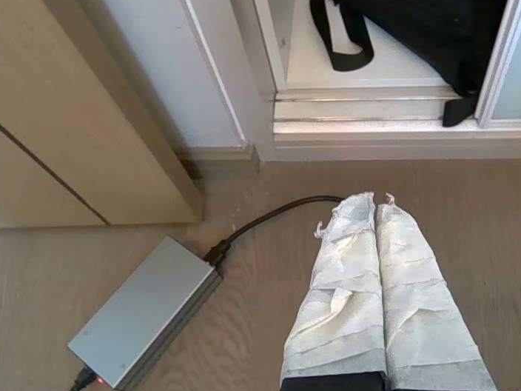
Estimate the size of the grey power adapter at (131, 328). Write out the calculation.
Real size ≈ 21.8 cm
Edge pixels: (95, 372), (193, 254)
Apparent size = √((193 - 95)² + (372 - 254)²) = 153 px
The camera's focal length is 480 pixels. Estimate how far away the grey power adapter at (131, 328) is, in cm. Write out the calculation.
Depth = focal length · real size / apparent size = 480 · 21.8 / 153 = 68.4 cm
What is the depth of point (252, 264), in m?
0.796
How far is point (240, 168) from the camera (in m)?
0.842
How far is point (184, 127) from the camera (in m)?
0.757
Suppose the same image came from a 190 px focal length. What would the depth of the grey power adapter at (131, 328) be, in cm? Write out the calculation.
Depth = focal length · real size / apparent size = 190 · 21.8 / 153 = 27.1 cm
